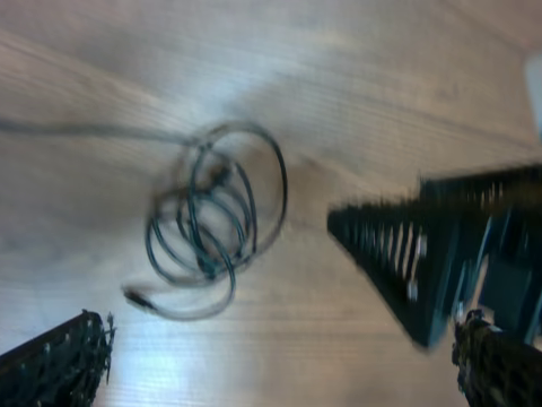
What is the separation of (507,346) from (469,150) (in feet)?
1.41

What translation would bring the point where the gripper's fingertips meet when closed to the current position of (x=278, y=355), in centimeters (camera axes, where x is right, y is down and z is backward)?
(0.6, 14.3, -33.1)

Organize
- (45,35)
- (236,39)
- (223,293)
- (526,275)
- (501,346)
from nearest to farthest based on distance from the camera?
(501,346), (526,275), (45,35), (236,39), (223,293)

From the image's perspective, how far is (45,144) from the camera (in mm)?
315

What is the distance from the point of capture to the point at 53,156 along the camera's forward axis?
31.9 centimetres

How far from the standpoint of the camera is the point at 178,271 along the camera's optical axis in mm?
371

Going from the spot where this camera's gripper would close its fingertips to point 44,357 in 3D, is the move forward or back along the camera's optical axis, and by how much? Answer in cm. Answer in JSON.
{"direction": "back", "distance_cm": 2.1}

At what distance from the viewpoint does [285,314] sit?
417mm

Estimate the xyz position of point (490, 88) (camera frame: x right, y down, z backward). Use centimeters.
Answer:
(27.0, -14.1, -43.6)

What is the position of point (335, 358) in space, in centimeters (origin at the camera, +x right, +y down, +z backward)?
(8.1, 19.3, -45.1)

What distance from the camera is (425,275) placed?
0.15 m

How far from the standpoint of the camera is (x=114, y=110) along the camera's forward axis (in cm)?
32.5

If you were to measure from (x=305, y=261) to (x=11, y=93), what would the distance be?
310 mm

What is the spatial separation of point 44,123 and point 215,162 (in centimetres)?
14.5

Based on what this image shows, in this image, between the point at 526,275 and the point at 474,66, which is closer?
the point at 526,275

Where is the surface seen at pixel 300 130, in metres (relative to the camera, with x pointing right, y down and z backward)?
(0.031, -0.075, -0.378)

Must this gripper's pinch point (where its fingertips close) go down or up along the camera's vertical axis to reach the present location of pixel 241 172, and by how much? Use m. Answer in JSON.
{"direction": "up", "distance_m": 0.065}

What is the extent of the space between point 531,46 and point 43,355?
0.57 metres

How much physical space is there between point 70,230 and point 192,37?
20.4 centimetres

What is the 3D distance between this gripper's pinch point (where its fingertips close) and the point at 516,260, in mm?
101

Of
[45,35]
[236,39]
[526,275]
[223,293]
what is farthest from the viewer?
[223,293]

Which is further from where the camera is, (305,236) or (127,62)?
(305,236)

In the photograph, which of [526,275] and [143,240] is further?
[143,240]

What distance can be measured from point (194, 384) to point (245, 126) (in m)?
0.28

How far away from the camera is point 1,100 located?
0.30 meters

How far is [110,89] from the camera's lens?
321mm

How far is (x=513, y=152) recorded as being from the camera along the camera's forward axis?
466mm
